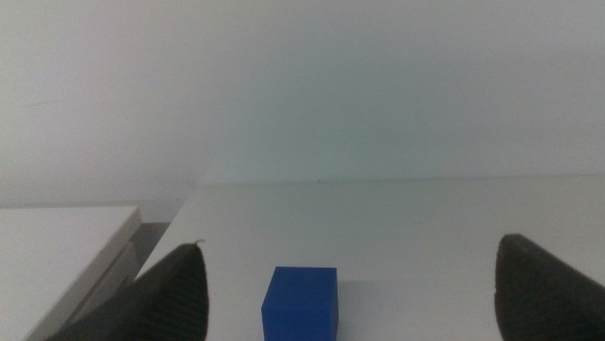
how far forward along the gripper's pointing direction is the blue cube near <301, 301> relative to the finger tips
Roughly is fine.
176 mm
Give the lateral move that would center the gripper on the blue cube near <301, 301>. Roughly is fine.
left by 28 mm
Gripper vs the blue cube near <301, 301> in the camera picture: move up or move down to point straight at it?
down
